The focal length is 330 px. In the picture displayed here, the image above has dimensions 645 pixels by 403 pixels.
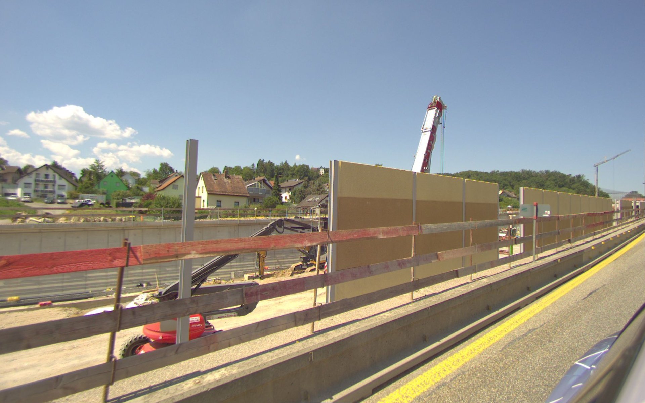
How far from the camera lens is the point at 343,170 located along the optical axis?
11864 millimetres

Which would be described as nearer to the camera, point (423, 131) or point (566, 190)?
point (423, 131)

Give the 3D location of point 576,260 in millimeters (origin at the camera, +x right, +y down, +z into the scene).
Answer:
(5511, 1298, 7120)

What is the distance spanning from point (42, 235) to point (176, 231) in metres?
8.99

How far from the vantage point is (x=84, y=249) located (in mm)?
24250

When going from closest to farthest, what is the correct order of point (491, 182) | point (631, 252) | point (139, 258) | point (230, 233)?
point (631, 252)
point (491, 182)
point (139, 258)
point (230, 233)

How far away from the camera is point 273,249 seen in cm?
3494

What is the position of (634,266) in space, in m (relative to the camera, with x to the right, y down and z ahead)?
(7.45, 1.56, 7.85)

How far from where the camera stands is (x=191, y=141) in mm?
8294

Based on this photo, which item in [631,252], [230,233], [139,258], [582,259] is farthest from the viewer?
[230,233]

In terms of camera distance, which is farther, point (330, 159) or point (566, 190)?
point (566, 190)

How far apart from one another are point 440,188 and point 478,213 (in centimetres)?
457

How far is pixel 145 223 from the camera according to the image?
26833 mm

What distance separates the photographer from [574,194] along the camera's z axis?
115 feet

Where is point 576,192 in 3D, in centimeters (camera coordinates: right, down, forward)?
(2775, -47, 3576)

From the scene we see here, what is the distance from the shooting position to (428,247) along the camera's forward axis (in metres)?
15.5

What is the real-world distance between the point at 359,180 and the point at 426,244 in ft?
17.2

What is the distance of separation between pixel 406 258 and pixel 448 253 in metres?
3.69

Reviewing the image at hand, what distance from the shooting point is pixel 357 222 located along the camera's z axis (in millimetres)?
12286

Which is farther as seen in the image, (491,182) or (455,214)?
(491,182)

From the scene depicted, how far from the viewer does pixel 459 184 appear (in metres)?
17.8

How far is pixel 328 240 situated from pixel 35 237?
22545 mm

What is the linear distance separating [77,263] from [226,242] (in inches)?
454
